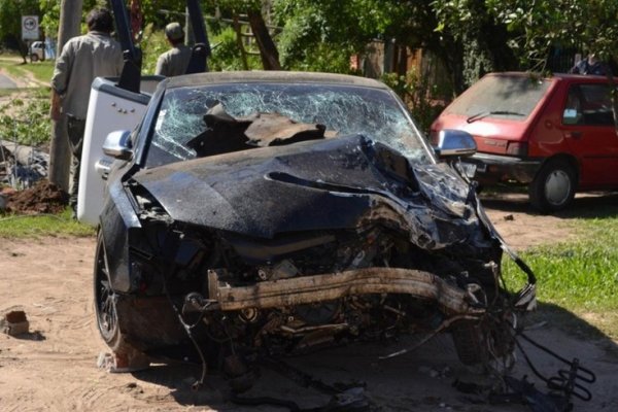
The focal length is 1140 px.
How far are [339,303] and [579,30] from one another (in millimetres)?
4864

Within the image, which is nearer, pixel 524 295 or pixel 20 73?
pixel 524 295

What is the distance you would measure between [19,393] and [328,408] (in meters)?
1.66

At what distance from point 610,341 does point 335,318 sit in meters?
2.57

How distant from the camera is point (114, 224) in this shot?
6.02 m

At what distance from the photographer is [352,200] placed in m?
5.64

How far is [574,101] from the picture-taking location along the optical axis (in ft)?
45.1

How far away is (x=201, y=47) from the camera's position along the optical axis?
34.0 ft

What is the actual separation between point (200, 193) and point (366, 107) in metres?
2.10

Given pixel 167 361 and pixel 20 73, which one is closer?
pixel 167 361

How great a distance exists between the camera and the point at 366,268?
18.1 feet

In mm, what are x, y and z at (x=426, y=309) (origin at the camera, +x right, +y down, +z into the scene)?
(607, 533, 5891)

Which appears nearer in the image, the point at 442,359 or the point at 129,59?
the point at 442,359

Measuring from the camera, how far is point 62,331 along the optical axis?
24.3ft

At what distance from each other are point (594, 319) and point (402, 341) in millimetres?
1606

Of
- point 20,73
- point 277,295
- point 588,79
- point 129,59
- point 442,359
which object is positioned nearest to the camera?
point 277,295

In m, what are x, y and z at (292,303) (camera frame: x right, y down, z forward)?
(-0.08, 0.46, 5.41)

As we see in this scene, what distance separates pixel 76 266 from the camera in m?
9.48

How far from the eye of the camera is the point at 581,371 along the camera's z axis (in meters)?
6.72

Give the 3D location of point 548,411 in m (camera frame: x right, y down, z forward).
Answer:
(1.21, 1.04, 5.77)

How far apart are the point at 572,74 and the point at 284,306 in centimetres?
965

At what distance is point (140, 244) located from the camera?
5789 millimetres

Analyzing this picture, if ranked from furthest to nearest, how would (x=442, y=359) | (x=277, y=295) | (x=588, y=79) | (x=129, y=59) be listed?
(x=588, y=79) → (x=129, y=59) → (x=442, y=359) → (x=277, y=295)
